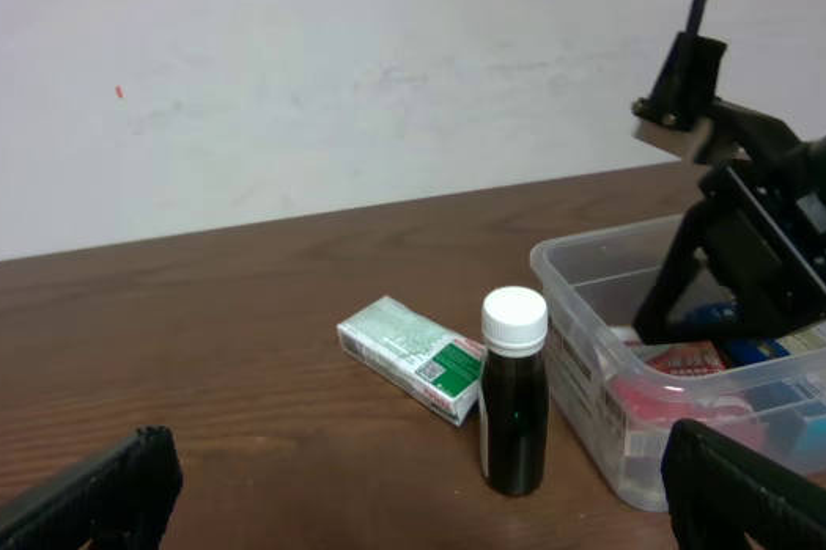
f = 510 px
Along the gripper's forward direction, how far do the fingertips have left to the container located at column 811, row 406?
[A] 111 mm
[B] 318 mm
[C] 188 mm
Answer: [A] 111 mm
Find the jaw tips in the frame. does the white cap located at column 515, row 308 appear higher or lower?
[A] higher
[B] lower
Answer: [A] higher
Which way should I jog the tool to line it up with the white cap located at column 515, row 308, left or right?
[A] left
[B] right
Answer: [B] right
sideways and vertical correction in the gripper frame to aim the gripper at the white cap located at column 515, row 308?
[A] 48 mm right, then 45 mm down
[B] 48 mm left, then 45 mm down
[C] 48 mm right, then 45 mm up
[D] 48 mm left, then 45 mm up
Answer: [A] 48 mm right, then 45 mm down
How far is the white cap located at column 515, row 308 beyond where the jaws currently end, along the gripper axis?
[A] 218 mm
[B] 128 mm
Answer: [B] 128 mm
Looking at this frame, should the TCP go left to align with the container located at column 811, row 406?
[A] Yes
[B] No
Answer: [B] No
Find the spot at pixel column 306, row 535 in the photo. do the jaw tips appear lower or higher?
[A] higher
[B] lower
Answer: [A] higher
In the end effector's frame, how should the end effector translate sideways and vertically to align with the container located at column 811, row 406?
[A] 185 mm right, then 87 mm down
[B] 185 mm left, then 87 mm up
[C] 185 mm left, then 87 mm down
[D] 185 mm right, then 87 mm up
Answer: [A] 185 mm right, then 87 mm down
